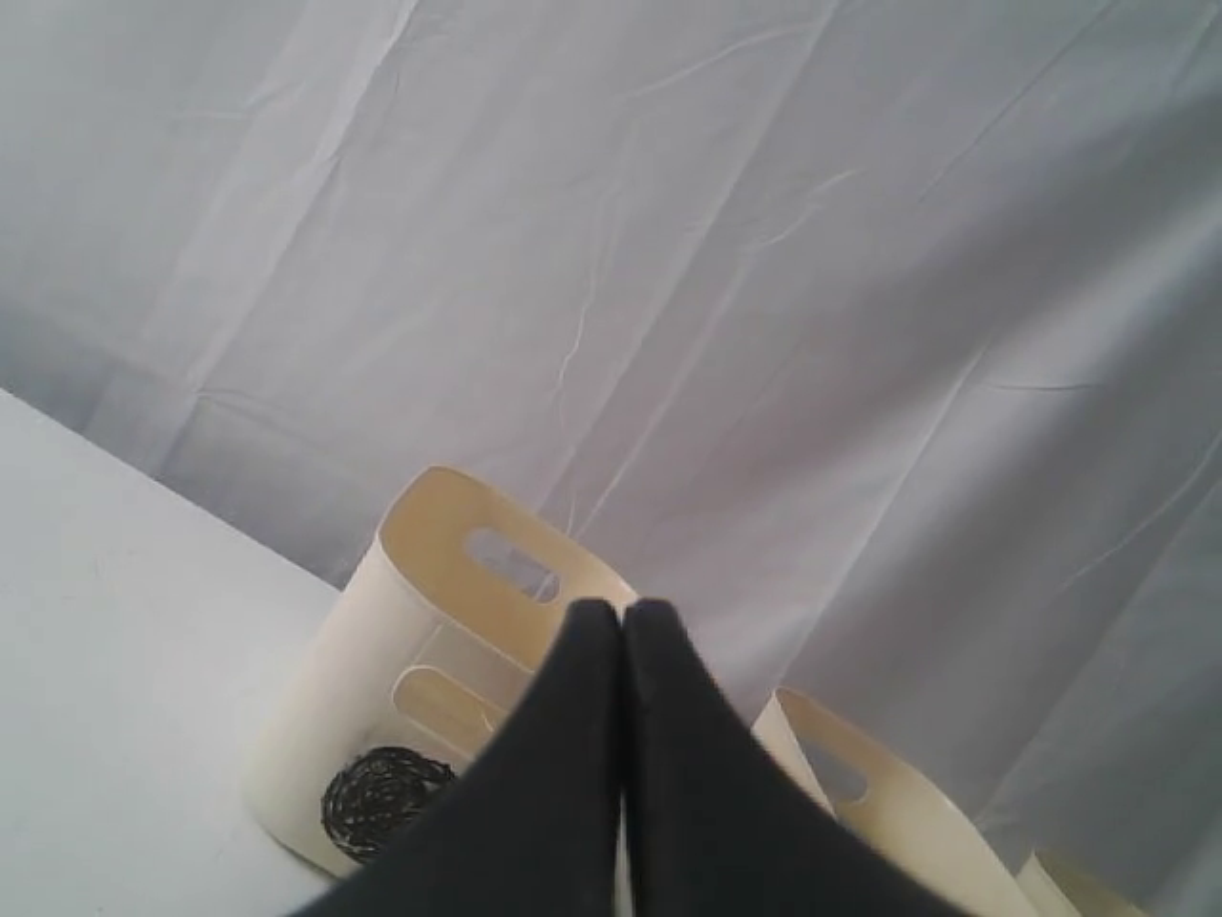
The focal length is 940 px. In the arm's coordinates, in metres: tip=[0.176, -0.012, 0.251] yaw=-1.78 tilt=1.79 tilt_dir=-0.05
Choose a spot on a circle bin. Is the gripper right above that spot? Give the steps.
Circle bin: at (401, 713)
Going straight down, the gripper lands: below the image
Offset right in the image: about 0.001 m
Offset up in the image: about 0.297 m
Image right, in the arm's axes = (cos(yaw), sin(yaw)) = (cos(-1.78), sin(-1.78)) = (-0.208, -0.978)
Image up, in the arm's axes = (-sin(yaw), cos(yaw)) = (0.978, -0.208)
Move = offset right * image right + offset up * image up = 0.001 * (-0.208, -0.978) + 0.297 * (0.978, -0.208) = (0.290, -0.063) m
Goal = tip + move = (0.176, -0.012) + (0.290, -0.063) = (0.466, -0.075) m
Length of the move = sqrt(0.290^2 + (-0.063)^2) = 0.297 m
Lined up (within 0.02 m)? 0.297 >= 0.02, so no
